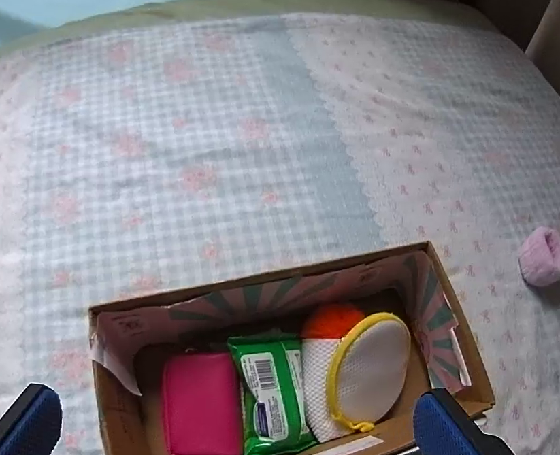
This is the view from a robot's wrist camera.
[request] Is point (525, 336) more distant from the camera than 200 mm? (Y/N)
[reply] Y
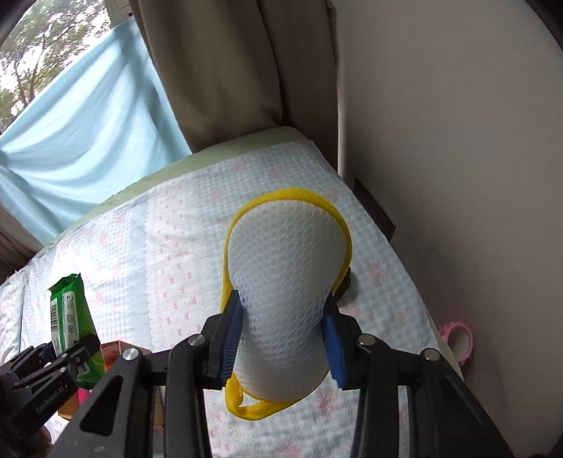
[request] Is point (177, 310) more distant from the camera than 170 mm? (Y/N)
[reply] Y
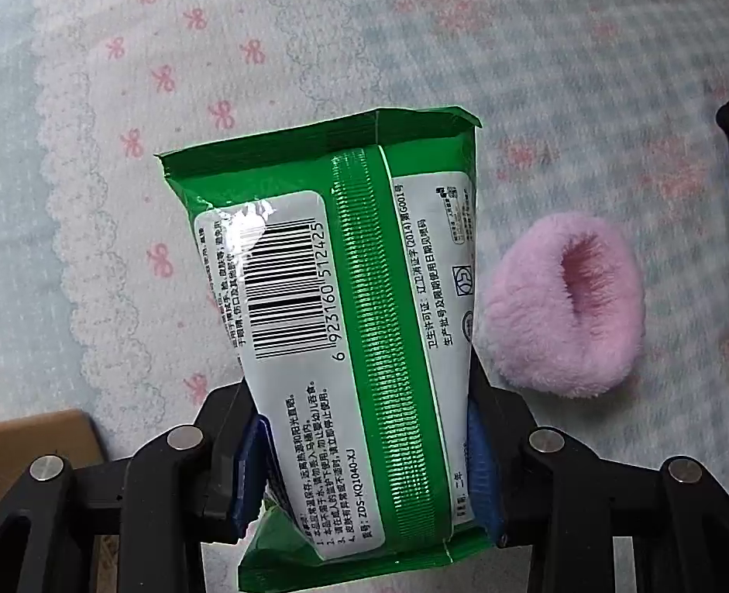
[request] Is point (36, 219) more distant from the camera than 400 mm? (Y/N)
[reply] N
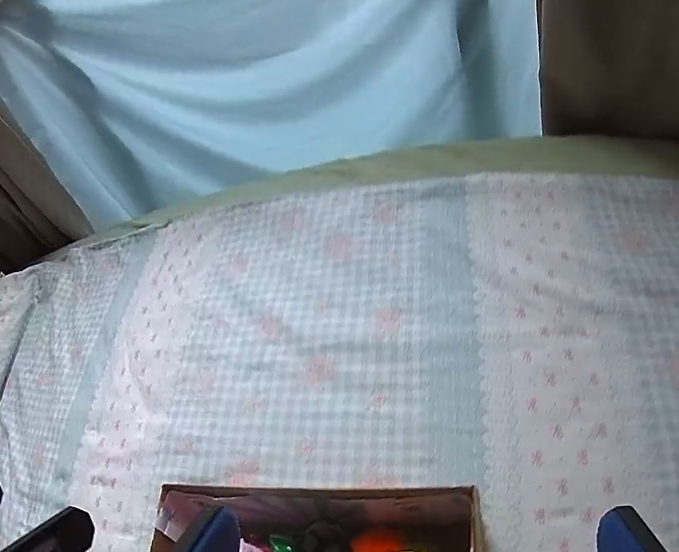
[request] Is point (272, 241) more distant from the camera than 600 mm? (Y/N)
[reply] Y
